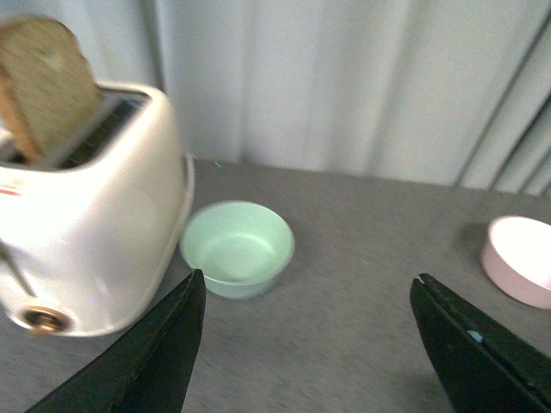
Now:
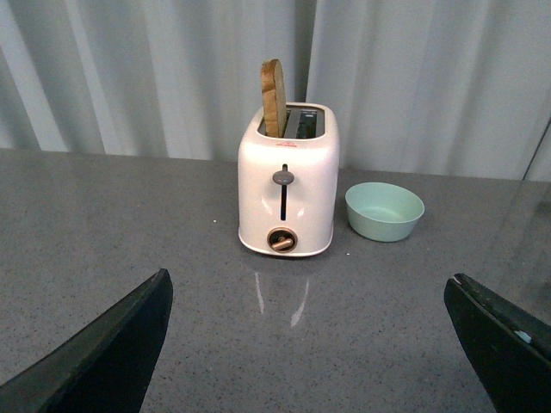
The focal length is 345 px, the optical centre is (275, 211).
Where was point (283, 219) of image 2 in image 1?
[33, 296]
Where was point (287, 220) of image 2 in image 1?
[41, 297]
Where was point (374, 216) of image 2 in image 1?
[237, 248]
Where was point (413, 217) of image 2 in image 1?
[280, 260]
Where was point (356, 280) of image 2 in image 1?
hidden
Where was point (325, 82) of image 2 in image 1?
[187, 45]
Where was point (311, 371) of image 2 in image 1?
out of view
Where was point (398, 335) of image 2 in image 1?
out of view
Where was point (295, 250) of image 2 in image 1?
[72, 329]
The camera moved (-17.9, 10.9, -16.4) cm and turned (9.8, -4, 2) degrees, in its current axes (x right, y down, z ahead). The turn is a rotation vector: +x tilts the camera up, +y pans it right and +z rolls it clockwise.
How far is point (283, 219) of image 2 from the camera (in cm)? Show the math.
Match in image 1: (33, 296)
Lens distortion: small
Corrected for the turn = (33, 296) rotated by (-9.8, 4, -2) degrees = (58, 365)
Shift in x = 58 - 283 = -225 px
Pixels from centre = 58 - 275 = -217 px
Depth = (focal length * move right - pixels from centre * move ahead) / shift = (345 * (-17.9) - (-217) * (-16.4)) / (-225) = (-6175.5 - 3558.8) / (-225) = -9734.3 / (-225) = 43.3 cm
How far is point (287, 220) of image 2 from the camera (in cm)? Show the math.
Match in image 1: (41, 297)
Lens distortion: small
Corrected for the turn = (41, 297) rotated by (-9.8, 4, -2) degrees = (66, 366)
Shift in x = 66 - 287 = -221 px
Pixels from centre = 66 - 275 = -209 px
Depth = (focal length * move right - pixels from centre * move ahead) / shift = (345 * (-17.9) - (-209) * (-16.4)) / (-221) = (-6175.5 - 3427.6) / (-221) = -9603.1 / (-221) = 43.5 cm
